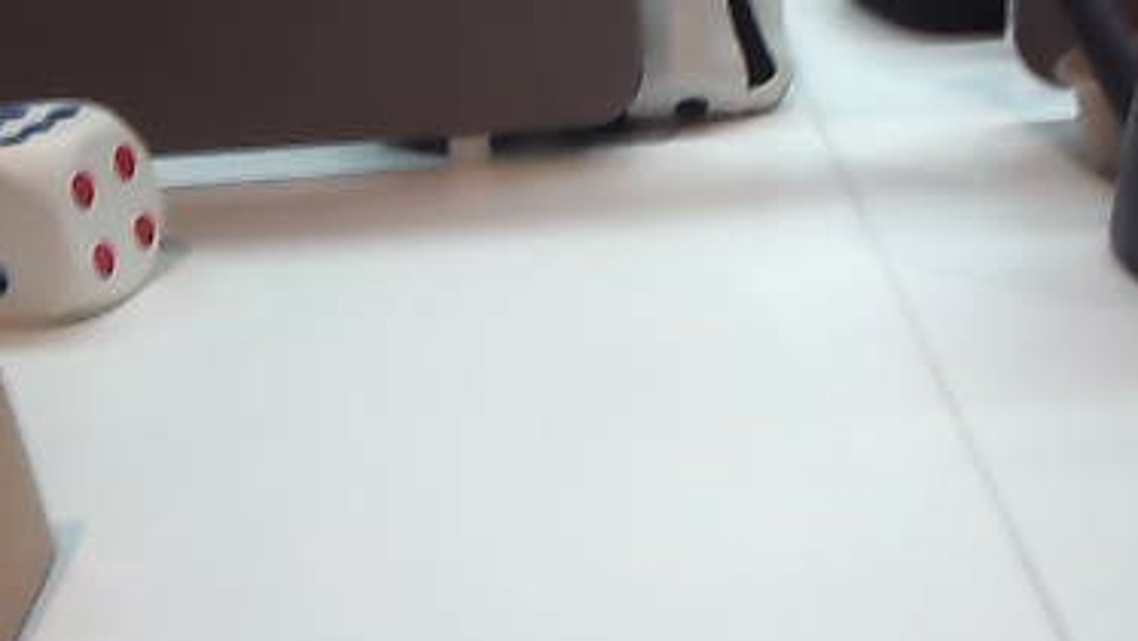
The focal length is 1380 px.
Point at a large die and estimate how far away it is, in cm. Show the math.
Location: (32, 206)
Edge pixels: (30, 105), (30, 322)
Apparent size = 322 - 105 = 217 px
Real size ≈ 9.9 cm
Distance from the camera = focal length * real size / apparent size = 1380 * 9.9 / 217 = 63.0 cm
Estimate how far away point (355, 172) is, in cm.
78.0
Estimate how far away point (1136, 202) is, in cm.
58.0
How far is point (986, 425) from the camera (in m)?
0.478
